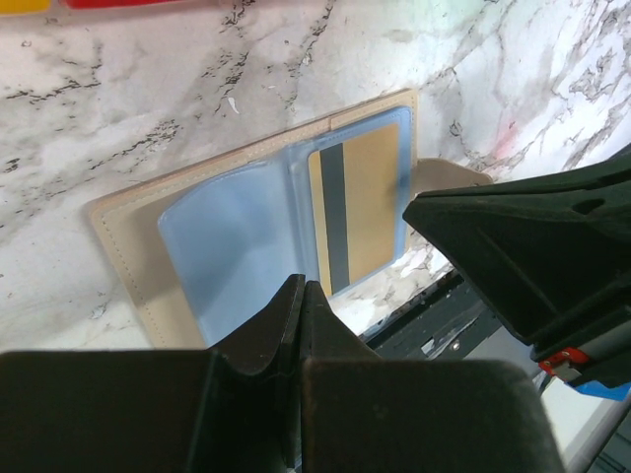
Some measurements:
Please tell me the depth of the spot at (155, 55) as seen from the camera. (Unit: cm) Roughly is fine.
about 12 cm
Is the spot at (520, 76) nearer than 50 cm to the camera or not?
yep
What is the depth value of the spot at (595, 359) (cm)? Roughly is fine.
about 14 cm
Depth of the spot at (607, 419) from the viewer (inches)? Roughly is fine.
about 88 in
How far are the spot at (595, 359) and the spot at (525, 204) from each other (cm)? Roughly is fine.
about 6 cm
